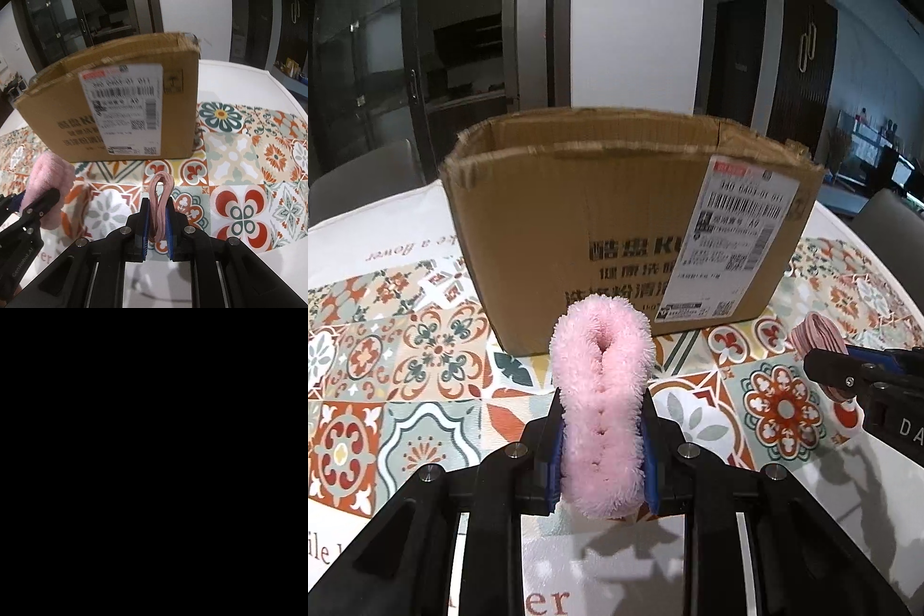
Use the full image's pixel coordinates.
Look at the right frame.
The camera's distance to the open-topped cardboard box at (x=629, y=213) comes out to 14.3 centimeters.
Measured point to point, the fluffy pink scrunchie at (x=600, y=374) and the point at (x=707, y=446) are 12.3 centimeters apart.
Measured from the camera, the fluffy pink scrunchie at (x=600, y=374) is 9.5 centimeters away.
